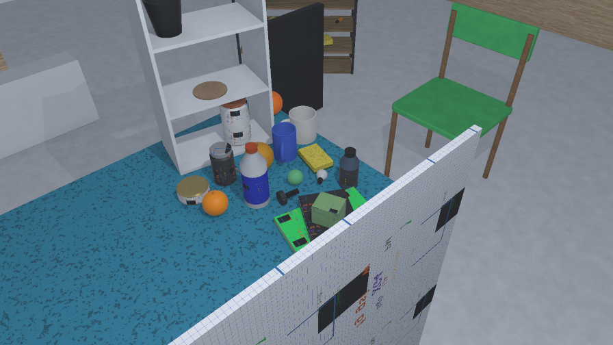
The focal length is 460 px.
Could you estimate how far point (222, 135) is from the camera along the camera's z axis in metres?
1.412

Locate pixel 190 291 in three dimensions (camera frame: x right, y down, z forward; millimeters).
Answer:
(-253, 261, 997)

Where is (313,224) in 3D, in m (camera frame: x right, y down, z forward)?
(0.017, 0.124, 1.095)

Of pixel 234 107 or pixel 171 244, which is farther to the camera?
pixel 234 107

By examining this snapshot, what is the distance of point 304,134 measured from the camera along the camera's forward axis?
4.473ft

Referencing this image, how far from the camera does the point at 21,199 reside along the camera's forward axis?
7.916ft

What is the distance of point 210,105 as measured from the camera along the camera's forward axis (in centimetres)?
120.5

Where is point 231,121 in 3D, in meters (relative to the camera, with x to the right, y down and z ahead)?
(-0.215, -0.146, 1.308)

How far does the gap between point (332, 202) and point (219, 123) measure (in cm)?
58.1

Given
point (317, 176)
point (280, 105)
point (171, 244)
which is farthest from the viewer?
point (280, 105)

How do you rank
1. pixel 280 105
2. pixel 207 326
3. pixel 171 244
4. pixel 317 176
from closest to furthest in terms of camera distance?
pixel 207 326 < pixel 171 244 < pixel 317 176 < pixel 280 105

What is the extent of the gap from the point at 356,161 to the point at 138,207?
581 mm

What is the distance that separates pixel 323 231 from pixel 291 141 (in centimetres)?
31.6

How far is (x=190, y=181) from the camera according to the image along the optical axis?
121.5 centimetres

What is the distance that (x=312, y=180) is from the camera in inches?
49.82

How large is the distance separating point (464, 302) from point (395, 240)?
114.9 cm

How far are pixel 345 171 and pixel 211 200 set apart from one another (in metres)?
0.350

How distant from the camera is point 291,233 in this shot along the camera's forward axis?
109.3 centimetres

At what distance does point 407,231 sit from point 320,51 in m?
1.987

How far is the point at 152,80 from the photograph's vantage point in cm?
114.5

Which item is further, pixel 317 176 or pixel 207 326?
pixel 317 176

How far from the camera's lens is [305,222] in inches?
44.00

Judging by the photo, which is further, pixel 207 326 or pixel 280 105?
pixel 280 105
